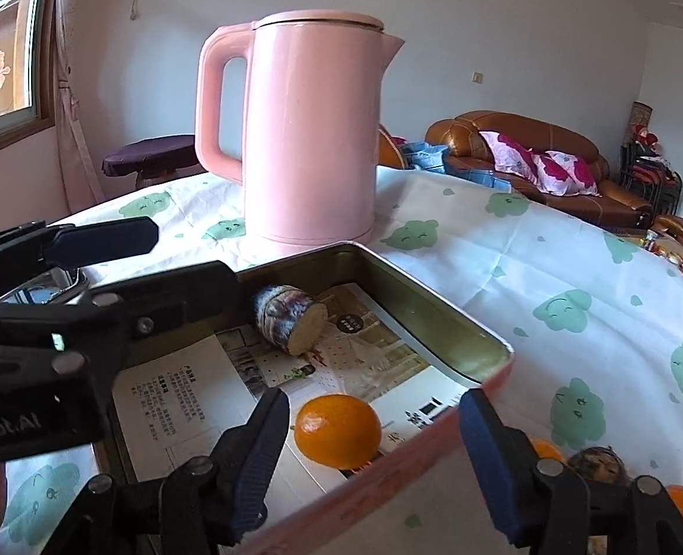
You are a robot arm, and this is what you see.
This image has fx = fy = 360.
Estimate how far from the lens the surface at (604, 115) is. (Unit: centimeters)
284
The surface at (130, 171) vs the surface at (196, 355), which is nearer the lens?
surface at (196, 355)
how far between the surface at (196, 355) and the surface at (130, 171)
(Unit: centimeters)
182
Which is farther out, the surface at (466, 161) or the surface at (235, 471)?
surface at (466, 161)
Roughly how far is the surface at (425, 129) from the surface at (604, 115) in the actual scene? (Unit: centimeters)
231
